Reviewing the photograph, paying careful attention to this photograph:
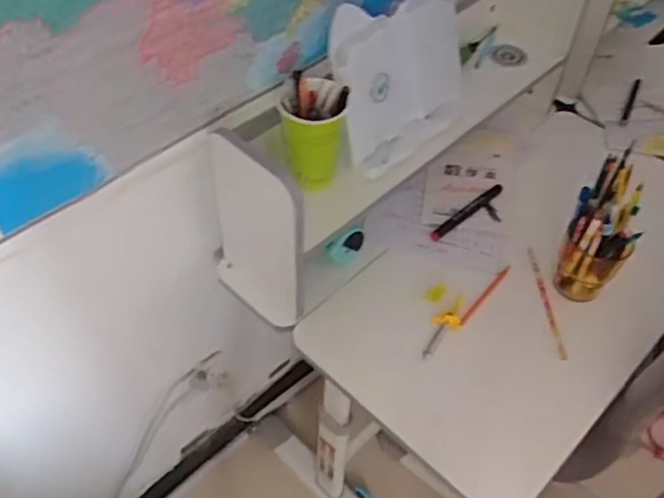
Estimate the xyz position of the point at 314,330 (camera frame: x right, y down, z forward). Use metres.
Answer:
(-0.023, 0.106, 0.860)

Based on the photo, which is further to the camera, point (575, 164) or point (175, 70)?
point (575, 164)

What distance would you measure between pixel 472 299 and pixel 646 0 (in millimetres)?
856

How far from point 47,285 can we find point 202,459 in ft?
1.702

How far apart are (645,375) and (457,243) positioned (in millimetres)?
304

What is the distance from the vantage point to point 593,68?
1.345 meters

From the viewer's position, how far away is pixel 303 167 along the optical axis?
0.831 metres

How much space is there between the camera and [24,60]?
576mm

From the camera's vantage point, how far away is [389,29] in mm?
846

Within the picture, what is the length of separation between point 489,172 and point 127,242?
58.3cm

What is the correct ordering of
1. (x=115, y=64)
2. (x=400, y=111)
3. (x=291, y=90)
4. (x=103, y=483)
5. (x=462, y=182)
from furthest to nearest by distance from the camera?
(x=103, y=483) → (x=462, y=182) → (x=400, y=111) → (x=291, y=90) → (x=115, y=64)

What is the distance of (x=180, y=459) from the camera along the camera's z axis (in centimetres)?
129.8

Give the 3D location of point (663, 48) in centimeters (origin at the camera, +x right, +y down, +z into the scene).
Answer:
(70.3, -42.5, 141.1)

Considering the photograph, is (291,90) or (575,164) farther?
(575,164)

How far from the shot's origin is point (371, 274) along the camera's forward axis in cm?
92.5

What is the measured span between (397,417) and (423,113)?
438mm

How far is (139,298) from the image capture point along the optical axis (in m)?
1.081

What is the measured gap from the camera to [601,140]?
1.170 m

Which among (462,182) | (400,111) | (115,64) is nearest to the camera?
(115,64)

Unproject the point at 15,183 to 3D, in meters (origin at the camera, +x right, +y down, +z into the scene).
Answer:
(-0.315, -0.065, 0.646)

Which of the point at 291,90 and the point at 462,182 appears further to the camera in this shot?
the point at 462,182

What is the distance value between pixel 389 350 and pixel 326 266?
144 mm

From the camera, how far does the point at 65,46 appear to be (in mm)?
597
